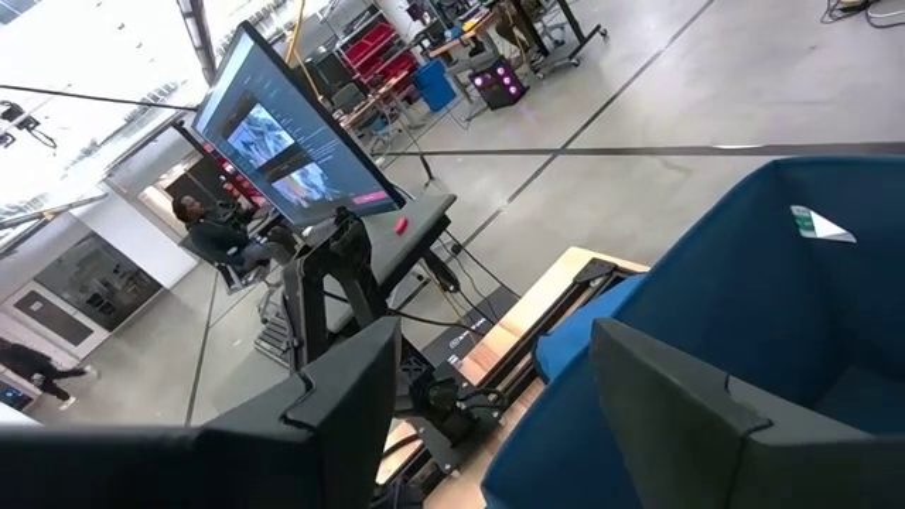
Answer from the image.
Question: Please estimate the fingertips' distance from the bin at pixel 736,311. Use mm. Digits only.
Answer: 409

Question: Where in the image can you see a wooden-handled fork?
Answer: no wooden-handled fork in view

